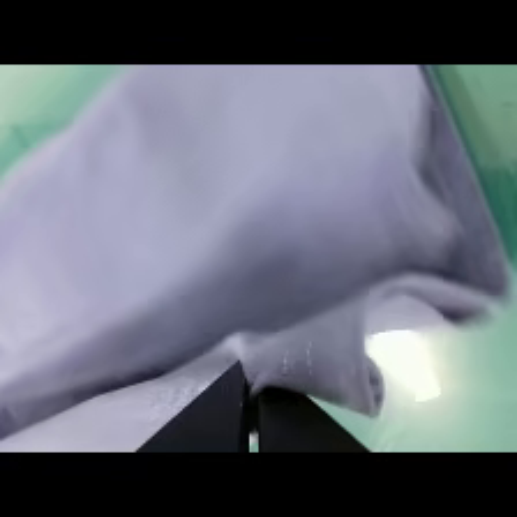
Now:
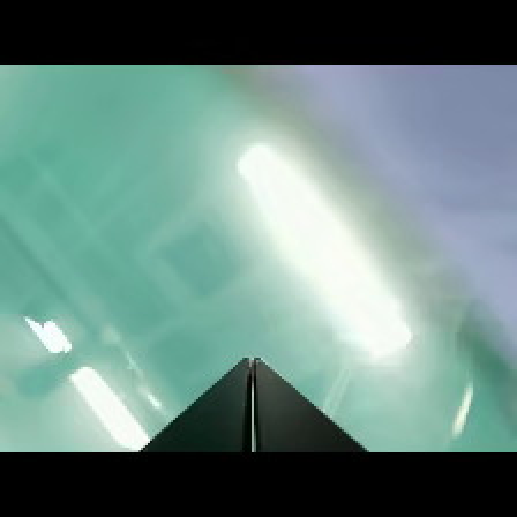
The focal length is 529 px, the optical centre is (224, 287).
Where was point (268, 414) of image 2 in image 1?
on the gripper
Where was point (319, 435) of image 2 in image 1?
on the gripper
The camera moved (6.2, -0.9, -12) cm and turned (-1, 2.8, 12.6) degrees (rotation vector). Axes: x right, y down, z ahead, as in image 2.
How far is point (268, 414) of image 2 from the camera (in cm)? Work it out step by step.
Same point in image 1: it moves with the camera, so can't triangulate
Depth by eye ≈ 15.0 cm
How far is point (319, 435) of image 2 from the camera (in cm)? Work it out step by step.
Same point in image 1: it moves with the camera, so can't triangulate
Depth by eye ≈ 13.4 cm
